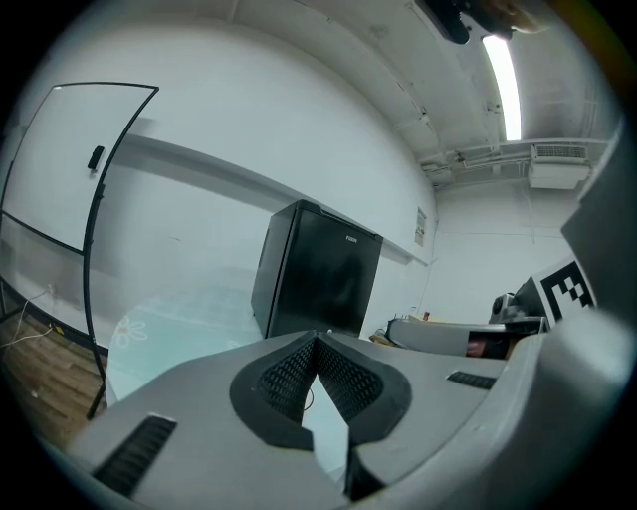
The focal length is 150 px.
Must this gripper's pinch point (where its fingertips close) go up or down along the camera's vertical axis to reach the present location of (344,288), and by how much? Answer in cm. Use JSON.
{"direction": "down", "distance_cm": 6.5}

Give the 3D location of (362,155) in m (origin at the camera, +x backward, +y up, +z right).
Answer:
(-1.232, 0.933, 0.409)

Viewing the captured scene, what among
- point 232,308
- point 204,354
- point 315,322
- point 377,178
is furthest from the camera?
point 377,178

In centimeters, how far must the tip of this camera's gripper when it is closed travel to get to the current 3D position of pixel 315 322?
39.7

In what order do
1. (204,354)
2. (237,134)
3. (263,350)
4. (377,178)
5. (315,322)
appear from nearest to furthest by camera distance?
(263,350)
(204,354)
(315,322)
(237,134)
(377,178)

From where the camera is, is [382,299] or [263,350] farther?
[382,299]

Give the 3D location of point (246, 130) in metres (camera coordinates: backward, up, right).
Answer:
(-0.694, 0.743, -0.434)

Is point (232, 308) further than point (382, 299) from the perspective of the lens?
No

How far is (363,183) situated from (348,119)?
66.0 cm

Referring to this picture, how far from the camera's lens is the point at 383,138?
1.411m

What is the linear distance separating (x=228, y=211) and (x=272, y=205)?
0.946 ft

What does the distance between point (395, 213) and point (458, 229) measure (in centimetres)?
163.0

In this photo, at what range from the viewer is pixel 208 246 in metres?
0.782

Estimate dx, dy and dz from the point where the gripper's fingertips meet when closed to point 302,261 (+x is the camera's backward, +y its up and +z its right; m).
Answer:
(-0.320, 0.035, -0.057)

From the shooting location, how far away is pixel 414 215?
1.875 m

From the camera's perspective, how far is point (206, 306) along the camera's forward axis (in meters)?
0.548

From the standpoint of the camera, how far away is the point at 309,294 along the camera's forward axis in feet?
1.477

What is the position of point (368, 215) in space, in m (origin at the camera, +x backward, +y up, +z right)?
(-1.313, 0.363, 0.454)

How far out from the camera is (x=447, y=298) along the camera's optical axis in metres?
2.006

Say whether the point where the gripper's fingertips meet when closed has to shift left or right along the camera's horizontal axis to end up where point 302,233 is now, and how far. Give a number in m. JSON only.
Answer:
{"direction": "left", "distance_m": 0.056}

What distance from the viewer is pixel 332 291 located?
495 mm

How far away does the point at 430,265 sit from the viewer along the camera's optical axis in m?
2.371

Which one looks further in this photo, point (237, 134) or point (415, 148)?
point (415, 148)

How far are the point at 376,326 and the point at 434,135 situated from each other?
2.630m

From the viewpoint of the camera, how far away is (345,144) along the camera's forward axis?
1.111m

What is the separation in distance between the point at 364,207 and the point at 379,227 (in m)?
0.282

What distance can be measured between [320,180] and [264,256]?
706mm
